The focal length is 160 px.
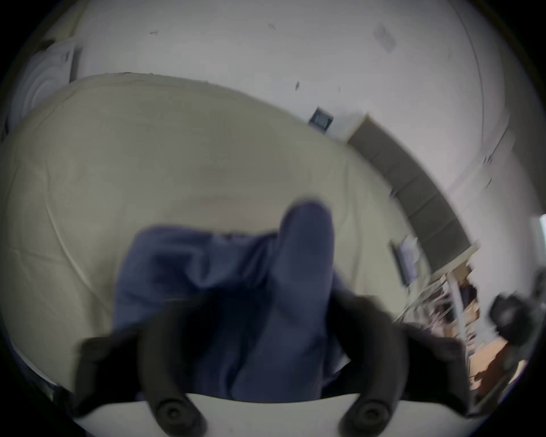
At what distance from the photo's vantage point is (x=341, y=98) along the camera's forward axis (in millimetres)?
902

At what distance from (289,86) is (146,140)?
3.123 ft

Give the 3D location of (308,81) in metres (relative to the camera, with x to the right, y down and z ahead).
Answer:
(0.237, -0.911, 0.799)

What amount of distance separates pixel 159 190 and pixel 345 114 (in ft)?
4.316

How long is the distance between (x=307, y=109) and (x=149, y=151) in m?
1.059

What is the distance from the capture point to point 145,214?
18.5 cm

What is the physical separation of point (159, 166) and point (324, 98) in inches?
45.28

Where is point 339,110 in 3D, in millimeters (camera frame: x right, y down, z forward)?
(505, -819, 978)

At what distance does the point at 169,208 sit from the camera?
0.708 feet

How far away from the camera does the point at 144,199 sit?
0.646 ft

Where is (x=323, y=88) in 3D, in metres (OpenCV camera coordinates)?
(0.345, -0.902, 0.842)

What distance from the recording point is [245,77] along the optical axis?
0.724 meters

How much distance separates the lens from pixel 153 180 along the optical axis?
227mm

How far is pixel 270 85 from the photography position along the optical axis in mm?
793

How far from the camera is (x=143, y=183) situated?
21.2 cm

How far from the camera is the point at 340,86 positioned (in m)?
0.831
